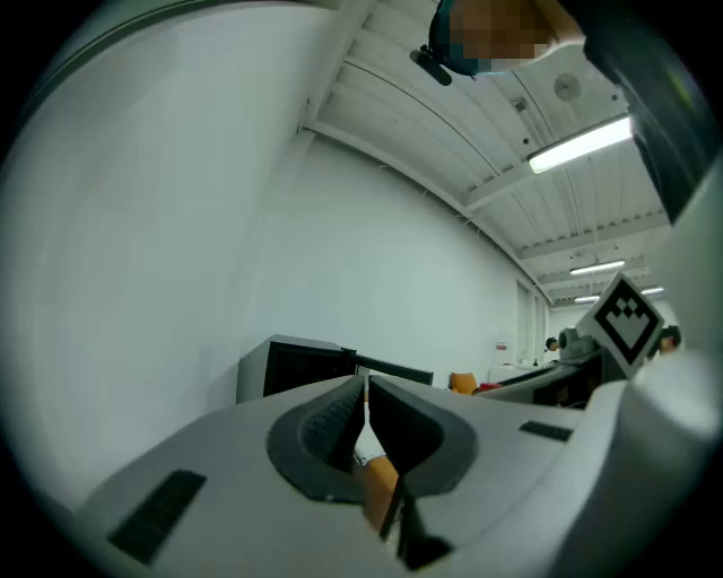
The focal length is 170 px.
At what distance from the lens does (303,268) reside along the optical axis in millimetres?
1123

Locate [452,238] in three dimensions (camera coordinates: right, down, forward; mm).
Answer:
(1160, -632, 2014)

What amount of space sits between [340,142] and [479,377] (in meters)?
3.276

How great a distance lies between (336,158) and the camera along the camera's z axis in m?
1.415

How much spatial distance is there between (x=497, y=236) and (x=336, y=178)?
2.673 m

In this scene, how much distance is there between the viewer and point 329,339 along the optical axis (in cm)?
112.2

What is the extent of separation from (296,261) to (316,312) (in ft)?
1.222

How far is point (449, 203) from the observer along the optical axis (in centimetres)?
200.4

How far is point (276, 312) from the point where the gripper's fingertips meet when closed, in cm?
104.2

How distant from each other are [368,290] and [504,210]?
257.9cm

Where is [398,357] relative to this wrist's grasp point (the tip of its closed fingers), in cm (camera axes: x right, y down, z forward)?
(28.8, 53.2, 123.8)

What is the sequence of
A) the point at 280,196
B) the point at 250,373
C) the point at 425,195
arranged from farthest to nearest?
the point at 425,195
the point at 280,196
the point at 250,373

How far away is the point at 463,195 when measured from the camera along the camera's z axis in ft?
6.667

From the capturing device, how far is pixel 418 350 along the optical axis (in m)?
1.458

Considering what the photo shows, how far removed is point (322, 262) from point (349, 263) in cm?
21.2

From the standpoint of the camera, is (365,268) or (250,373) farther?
(365,268)

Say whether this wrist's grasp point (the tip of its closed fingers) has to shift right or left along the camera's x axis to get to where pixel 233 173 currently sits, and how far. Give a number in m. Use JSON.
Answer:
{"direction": "left", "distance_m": 0.574}

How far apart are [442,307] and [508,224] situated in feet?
7.119

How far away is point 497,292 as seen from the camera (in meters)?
2.368

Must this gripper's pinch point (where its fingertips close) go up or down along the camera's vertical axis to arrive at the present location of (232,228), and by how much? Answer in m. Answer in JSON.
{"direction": "up", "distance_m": 0.361}

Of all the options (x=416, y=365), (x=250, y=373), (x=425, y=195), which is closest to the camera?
(x=250, y=373)

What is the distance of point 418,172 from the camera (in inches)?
65.64

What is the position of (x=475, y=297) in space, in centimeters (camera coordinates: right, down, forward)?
(148.8, 13.4, 202.0)

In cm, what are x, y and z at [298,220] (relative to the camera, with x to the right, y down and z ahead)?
(-46.9, -49.1, 116.1)

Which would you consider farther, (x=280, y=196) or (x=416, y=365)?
(x=416, y=365)

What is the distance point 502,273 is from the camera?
2593mm

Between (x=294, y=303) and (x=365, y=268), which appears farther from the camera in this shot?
(x=365, y=268)
